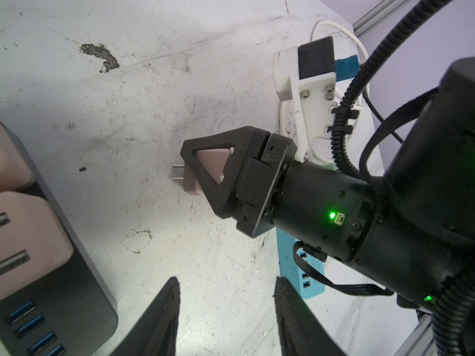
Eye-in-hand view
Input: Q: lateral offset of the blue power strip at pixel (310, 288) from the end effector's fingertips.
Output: 9.8cm right.
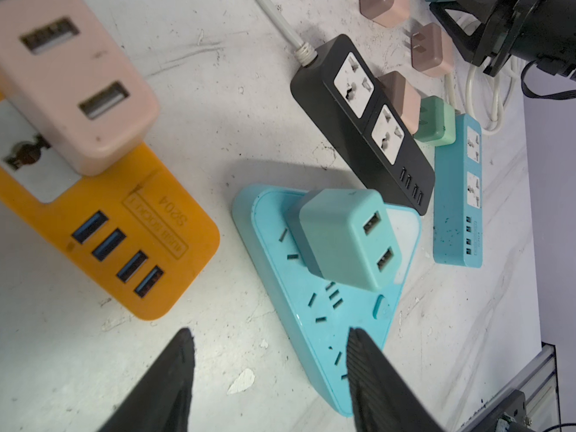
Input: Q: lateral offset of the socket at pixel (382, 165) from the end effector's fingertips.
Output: 8.5cm right.
